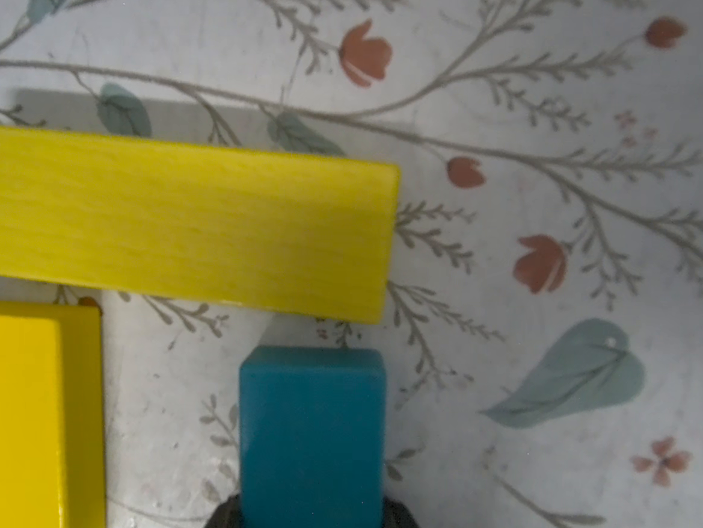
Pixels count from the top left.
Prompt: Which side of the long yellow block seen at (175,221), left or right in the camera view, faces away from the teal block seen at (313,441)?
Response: Left

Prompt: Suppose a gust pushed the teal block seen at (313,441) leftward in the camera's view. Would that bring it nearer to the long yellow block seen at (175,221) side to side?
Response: Yes

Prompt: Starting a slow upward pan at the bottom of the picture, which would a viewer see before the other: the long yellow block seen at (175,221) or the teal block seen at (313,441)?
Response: The teal block

